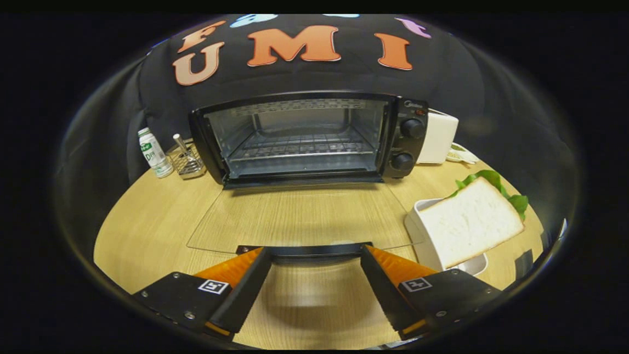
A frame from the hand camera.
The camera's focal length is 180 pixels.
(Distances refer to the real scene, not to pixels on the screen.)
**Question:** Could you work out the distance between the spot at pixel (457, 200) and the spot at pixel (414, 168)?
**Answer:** 190 mm

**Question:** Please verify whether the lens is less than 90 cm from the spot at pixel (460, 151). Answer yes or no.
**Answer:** yes

